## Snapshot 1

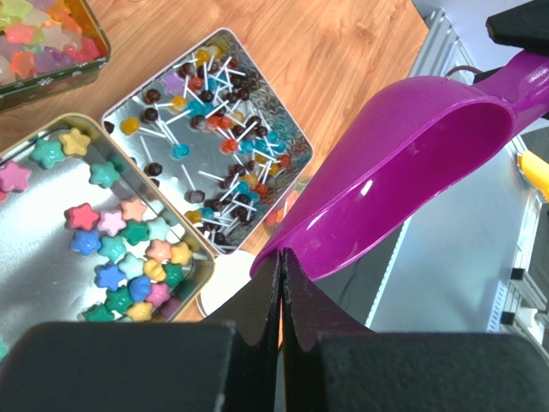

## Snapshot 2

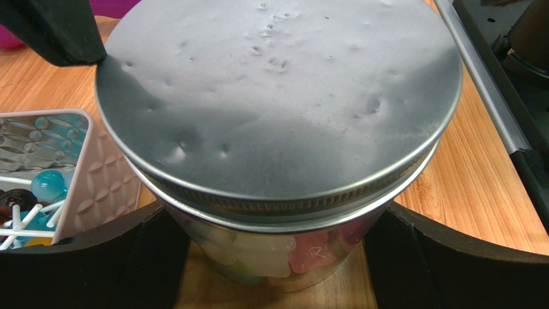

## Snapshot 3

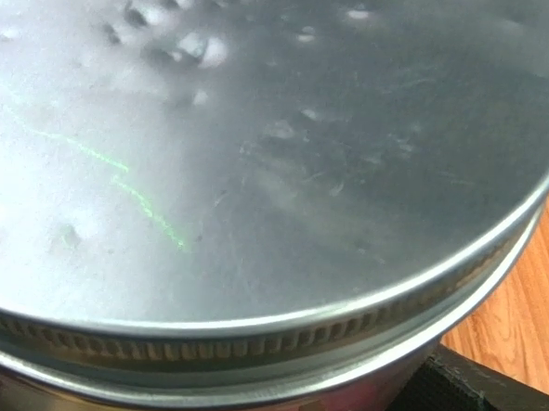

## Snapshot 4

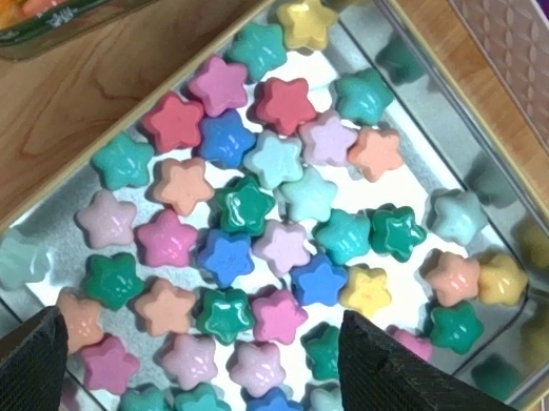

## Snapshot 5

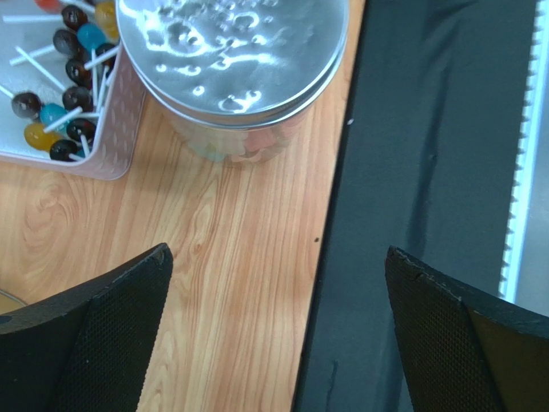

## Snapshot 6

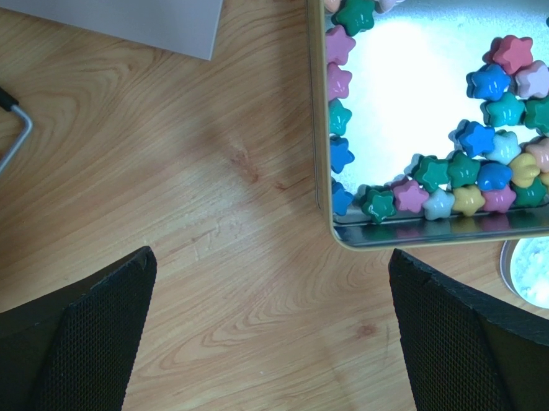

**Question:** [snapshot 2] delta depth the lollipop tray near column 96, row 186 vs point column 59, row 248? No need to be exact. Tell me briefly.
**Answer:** By about 2 inches.

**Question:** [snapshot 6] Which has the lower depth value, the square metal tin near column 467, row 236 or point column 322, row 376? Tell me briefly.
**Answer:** Going with the square metal tin near column 467, row 236.

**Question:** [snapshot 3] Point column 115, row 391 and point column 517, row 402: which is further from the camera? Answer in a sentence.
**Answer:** The farther one is point column 517, row 402.

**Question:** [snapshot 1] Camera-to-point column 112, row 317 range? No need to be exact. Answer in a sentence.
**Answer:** That's 13 inches.

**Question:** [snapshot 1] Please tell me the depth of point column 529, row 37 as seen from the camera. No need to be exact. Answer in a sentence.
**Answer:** It's roughly 6 inches from the lens.

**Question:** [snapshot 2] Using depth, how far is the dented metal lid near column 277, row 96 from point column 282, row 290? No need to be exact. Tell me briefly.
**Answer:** Roughly 4 inches.

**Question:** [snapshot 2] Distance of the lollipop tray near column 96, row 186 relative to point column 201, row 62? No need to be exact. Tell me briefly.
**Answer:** 3 inches

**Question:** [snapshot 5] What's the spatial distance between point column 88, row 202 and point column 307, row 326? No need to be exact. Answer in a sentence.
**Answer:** I get 6 inches.

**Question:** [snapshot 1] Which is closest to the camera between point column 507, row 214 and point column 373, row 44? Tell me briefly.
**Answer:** Point column 373, row 44.

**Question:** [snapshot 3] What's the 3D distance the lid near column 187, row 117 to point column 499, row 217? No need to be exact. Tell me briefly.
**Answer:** Just about 1 inch.

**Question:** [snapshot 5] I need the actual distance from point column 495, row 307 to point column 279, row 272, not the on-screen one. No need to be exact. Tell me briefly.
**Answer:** 6 inches

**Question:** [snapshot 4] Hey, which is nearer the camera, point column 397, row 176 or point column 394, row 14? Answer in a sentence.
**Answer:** I'd say point column 394, row 14.

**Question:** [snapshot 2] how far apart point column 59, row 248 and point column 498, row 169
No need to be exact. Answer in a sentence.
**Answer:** It comes to 8 inches.

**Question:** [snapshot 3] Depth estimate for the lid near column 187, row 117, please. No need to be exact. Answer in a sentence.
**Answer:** I'd estimate 2 inches.

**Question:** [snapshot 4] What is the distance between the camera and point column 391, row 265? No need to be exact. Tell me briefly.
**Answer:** Somewhere near 12 inches.

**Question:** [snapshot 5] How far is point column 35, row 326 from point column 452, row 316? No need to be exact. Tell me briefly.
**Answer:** ~4 inches

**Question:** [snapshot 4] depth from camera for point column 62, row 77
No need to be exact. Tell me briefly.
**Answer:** About 11 inches from the camera.

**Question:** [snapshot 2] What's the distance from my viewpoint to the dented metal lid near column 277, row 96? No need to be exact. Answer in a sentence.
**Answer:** That's 2 inches.

